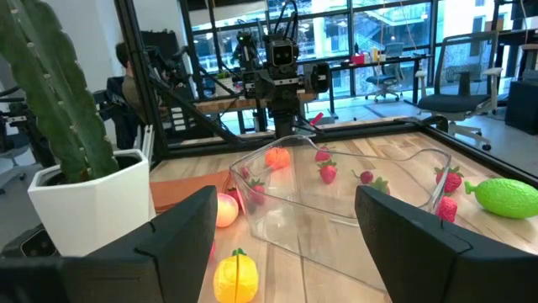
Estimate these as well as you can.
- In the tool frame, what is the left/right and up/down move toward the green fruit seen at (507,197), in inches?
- 12.0in to the right, then 5.0in down
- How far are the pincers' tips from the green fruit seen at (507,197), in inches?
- 15.5in
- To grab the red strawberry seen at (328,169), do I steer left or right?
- right
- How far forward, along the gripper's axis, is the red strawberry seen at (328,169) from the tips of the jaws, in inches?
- 13.1in
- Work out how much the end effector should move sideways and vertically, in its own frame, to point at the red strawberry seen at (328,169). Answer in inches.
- 3.6in to the right, then 5.5in down
